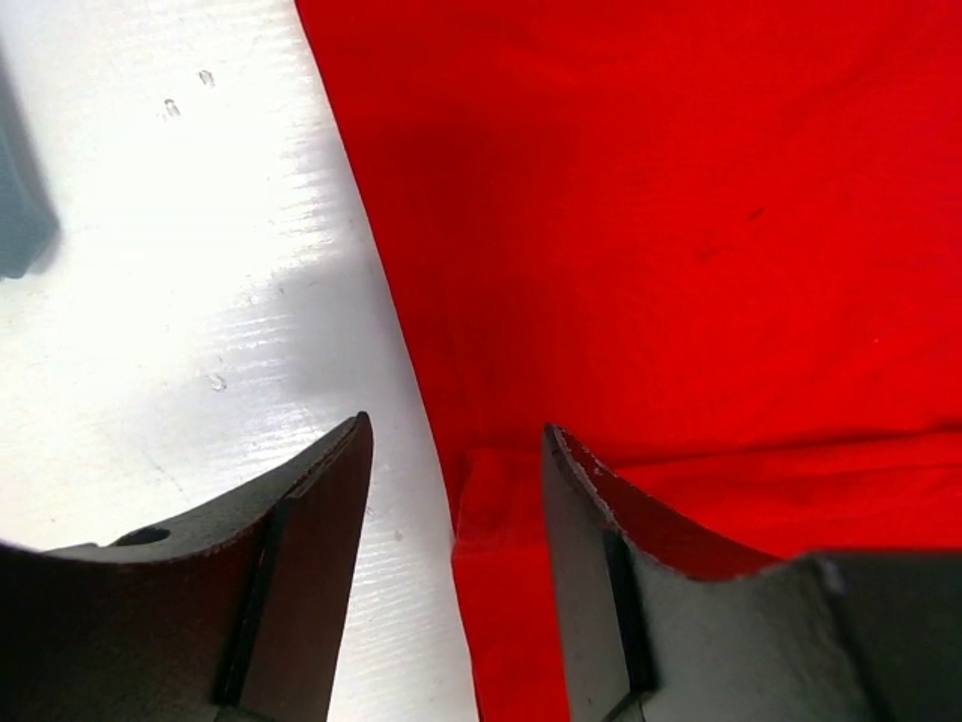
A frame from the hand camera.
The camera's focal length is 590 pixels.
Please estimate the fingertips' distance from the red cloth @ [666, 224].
108 mm.
